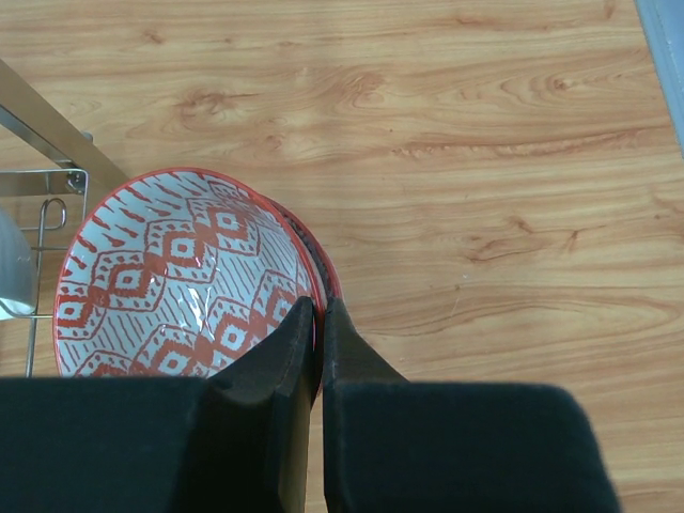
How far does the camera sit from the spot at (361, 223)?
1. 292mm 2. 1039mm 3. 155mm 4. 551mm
1
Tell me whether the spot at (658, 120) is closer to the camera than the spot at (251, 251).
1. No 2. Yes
1
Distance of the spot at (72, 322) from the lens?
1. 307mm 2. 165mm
2
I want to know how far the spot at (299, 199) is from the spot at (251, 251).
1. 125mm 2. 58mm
1
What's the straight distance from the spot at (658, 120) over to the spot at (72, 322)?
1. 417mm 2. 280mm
1
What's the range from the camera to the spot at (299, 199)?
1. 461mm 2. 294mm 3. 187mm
2
